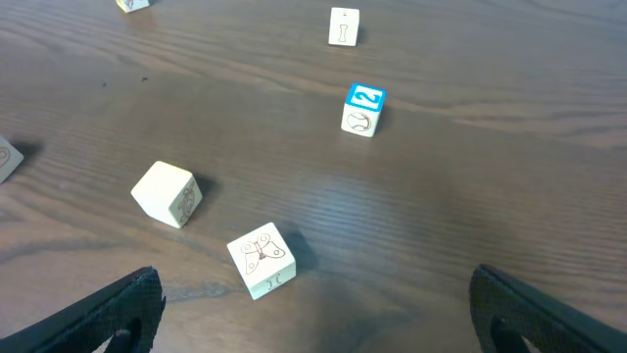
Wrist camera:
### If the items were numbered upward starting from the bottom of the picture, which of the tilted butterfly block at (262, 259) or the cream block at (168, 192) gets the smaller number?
the tilted butterfly block

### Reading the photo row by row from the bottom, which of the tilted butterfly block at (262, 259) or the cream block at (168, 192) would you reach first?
the tilted butterfly block

